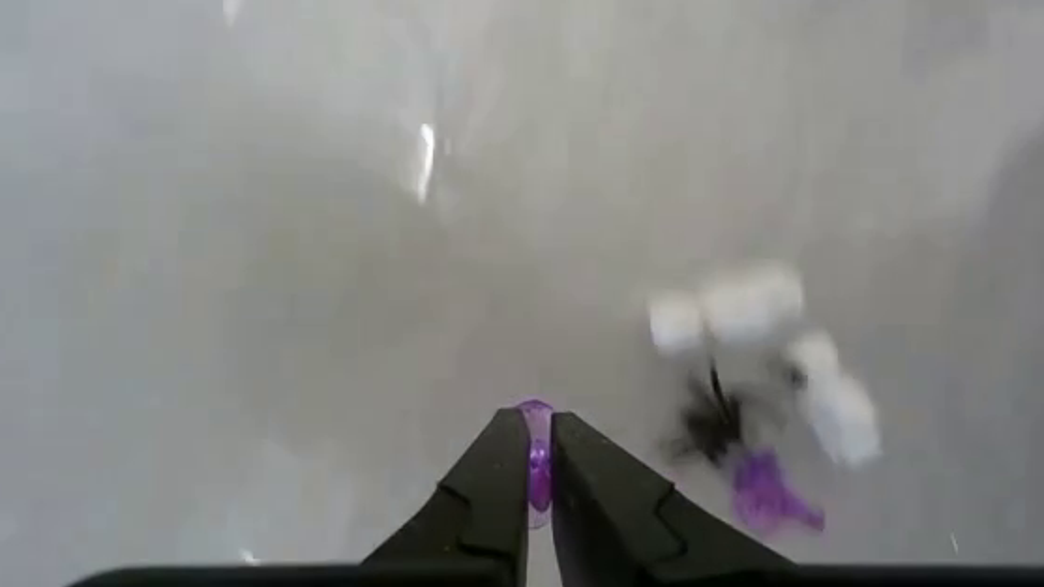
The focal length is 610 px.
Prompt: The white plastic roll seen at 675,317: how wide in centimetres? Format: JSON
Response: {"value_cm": 1.2}

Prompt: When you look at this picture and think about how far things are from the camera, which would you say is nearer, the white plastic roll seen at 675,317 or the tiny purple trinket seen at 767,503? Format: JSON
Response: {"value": "white plastic roll"}

